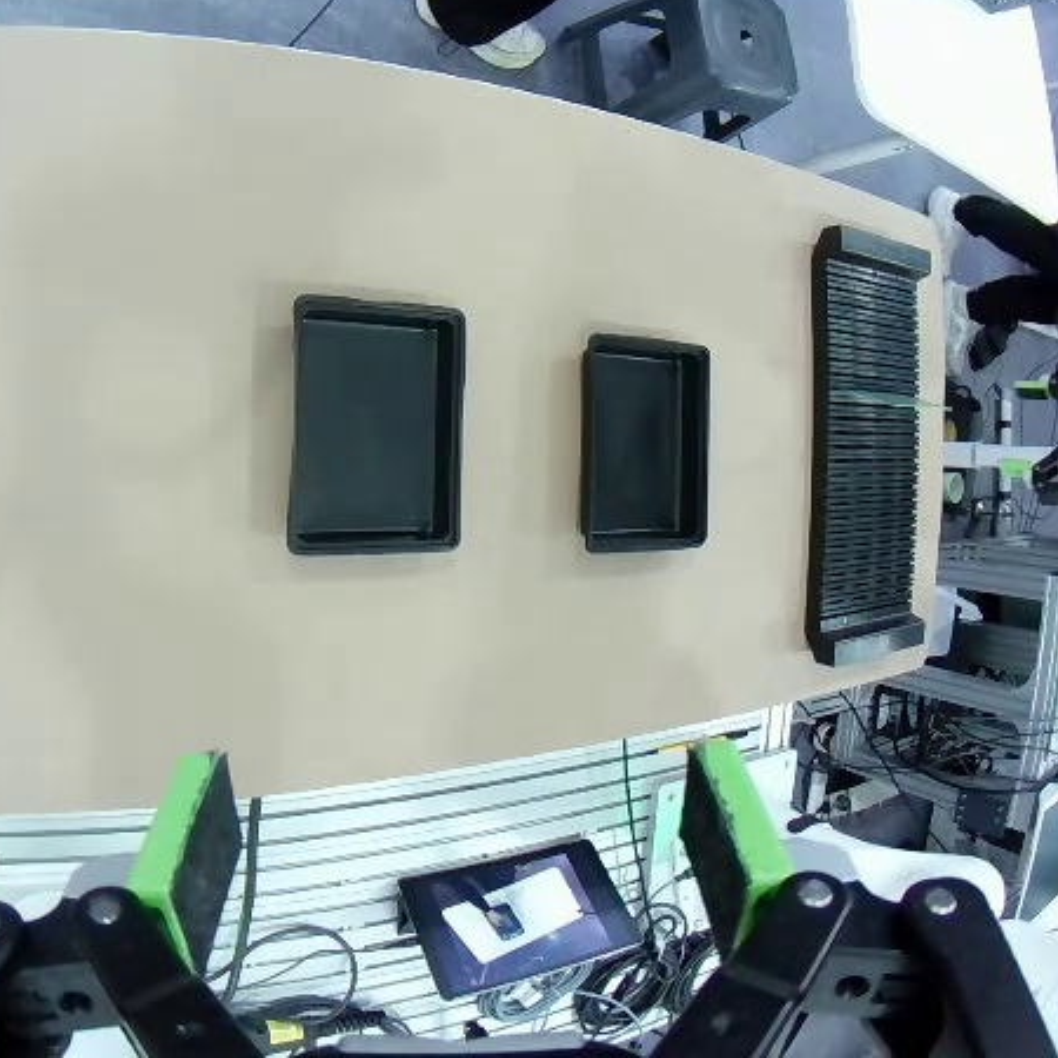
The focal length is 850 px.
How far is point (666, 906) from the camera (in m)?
0.983
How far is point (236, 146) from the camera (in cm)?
59.0
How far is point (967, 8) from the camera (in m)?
1.022
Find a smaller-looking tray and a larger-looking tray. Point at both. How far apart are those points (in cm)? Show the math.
Smaller-looking tray: at (647, 438), depth ≈ 77.1 cm
Larger-looking tray: at (382, 422), depth ≈ 66.0 cm
Offset in the image plane ≈ 23.5 cm
Depth offset = 77.1 − 66.0 = 11.1 cm
Straight-line distance = √(offset in the image plane² + depth offset²) = √(23.5² + 11.1²) = 26.0 cm
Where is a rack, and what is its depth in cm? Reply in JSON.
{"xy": [871, 438], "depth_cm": 88.7}
